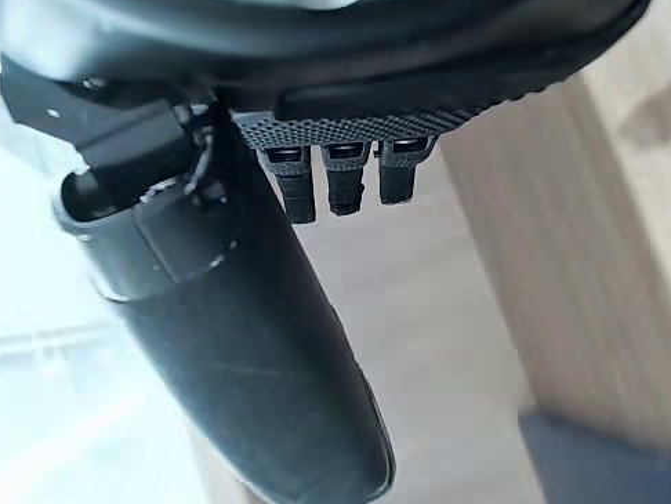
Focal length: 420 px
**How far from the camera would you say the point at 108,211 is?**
0.06 m

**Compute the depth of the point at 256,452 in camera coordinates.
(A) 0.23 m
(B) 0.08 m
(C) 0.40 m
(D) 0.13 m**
B

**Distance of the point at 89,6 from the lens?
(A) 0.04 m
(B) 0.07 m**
A

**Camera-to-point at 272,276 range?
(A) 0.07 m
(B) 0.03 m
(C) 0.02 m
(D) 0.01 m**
A

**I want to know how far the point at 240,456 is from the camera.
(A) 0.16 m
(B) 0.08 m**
B

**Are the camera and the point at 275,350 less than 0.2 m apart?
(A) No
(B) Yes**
B

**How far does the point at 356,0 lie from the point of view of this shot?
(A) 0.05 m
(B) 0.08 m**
A

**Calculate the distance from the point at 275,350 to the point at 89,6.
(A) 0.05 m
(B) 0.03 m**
A

